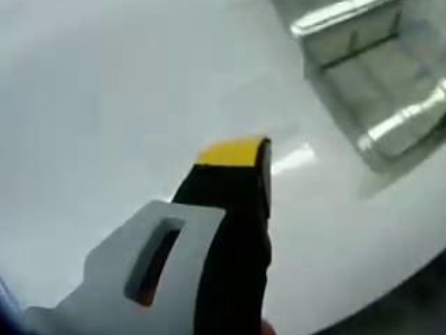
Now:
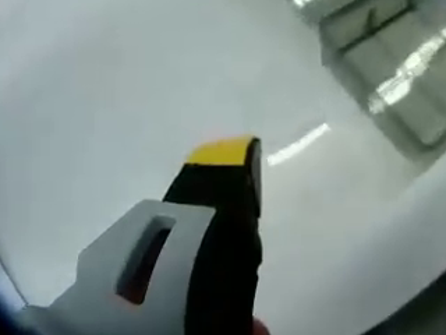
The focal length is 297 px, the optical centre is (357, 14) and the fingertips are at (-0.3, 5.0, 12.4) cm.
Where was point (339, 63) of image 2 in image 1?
[320, 78]
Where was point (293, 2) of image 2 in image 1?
[284, 20]
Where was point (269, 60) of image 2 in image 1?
[257, 71]
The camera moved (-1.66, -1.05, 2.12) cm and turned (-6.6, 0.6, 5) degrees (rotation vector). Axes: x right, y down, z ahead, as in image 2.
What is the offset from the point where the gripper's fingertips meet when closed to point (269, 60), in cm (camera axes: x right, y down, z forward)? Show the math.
Match in image 1: (257, 71)
Lens distortion: too large to triangulate
Depth by eye ~ 23.9 cm
Right of the camera ~ -7.4 cm
Down from the camera ~ 3.8 cm
Offset = (right, down, depth) - fingertips = (-7.4, 3.8, 23.9) - (-0.3, 5.0, 12.4) = (-7.1, -1.2, 11.5) cm
Would closing now pinch that exact spot? no
